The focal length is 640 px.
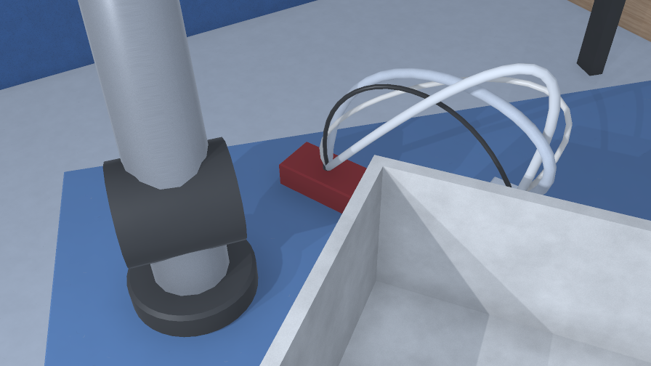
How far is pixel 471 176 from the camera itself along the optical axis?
0.843m

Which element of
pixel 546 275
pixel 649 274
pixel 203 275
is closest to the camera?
pixel 649 274

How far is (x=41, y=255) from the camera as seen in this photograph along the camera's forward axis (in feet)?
6.606

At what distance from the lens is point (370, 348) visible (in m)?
0.644

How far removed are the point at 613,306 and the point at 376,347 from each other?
0.752ft

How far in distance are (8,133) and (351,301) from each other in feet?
7.495

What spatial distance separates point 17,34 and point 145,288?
7.739 feet

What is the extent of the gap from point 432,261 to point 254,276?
18.9 centimetres

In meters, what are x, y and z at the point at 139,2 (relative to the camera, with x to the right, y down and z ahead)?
(-0.147, -0.143, 0.504)

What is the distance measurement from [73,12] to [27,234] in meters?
1.089

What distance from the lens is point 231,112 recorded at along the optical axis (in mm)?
2581

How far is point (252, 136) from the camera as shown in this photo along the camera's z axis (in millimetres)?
2460

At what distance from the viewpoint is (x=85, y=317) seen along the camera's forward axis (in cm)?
68.1

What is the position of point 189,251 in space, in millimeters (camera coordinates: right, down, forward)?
(-129, 65, 606)

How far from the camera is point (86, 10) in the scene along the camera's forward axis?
0.514 metres

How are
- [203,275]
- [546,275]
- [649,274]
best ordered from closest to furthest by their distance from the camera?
[649,274], [546,275], [203,275]

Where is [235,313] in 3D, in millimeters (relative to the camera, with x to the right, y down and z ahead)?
(-94, 136, 664)

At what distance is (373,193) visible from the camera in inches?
23.21

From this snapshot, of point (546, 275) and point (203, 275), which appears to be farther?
point (203, 275)

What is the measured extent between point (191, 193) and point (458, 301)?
30.4 centimetres

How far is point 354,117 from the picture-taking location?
2.544 metres

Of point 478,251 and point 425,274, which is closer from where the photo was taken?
point 478,251

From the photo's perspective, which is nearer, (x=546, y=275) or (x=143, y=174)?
(x=143, y=174)
